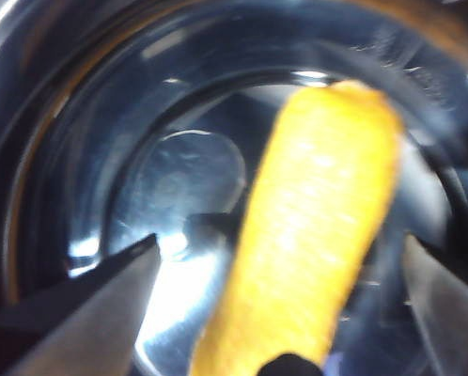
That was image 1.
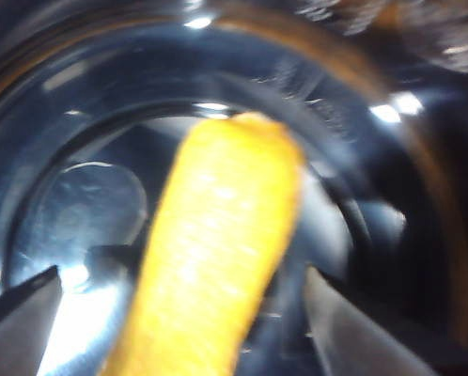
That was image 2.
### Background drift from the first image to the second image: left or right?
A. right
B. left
B. left

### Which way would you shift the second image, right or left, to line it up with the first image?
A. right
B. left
A. right

